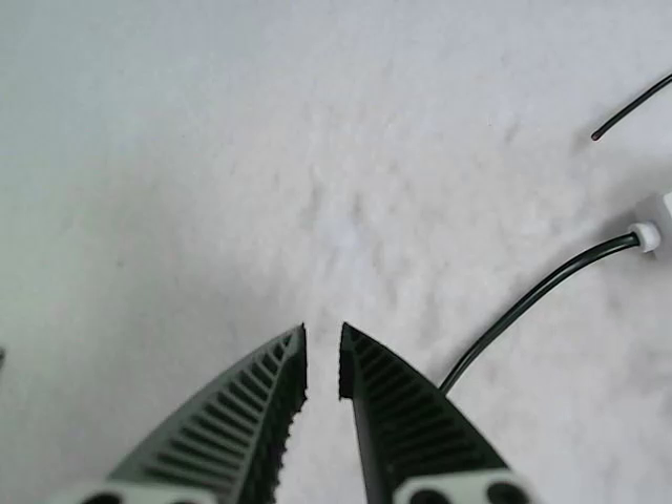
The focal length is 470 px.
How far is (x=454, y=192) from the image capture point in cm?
20.7

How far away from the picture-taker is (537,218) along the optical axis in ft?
0.65

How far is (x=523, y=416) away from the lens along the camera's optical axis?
17.4 centimetres

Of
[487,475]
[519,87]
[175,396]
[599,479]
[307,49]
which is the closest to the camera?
[487,475]

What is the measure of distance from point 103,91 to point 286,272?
0.15 metres

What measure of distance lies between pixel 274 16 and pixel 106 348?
187mm

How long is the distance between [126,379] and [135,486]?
0.14 m

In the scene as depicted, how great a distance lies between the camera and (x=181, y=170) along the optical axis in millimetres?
232

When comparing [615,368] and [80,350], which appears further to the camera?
[80,350]

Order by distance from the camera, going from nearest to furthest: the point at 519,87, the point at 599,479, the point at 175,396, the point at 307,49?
1. the point at 599,479
2. the point at 175,396
3. the point at 519,87
4. the point at 307,49

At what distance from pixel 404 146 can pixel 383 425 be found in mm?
153

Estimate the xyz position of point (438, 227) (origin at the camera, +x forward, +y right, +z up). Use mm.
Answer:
(203, 43, 12)

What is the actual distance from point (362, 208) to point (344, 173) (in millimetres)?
20

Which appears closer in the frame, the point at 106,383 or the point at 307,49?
the point at 106,383

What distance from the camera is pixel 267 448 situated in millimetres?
89

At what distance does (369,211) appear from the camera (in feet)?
0.69

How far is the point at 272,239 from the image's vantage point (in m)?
0.21

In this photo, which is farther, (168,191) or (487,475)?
(168,191)

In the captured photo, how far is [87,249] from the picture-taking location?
0.742ft

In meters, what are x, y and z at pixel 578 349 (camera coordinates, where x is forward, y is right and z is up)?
(0.179, 0.091, -0.036)

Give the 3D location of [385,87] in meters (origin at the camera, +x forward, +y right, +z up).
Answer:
(0.229, 0.024, 0.080)

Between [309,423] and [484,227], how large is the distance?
0.11 metres

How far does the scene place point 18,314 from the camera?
0.723 feet
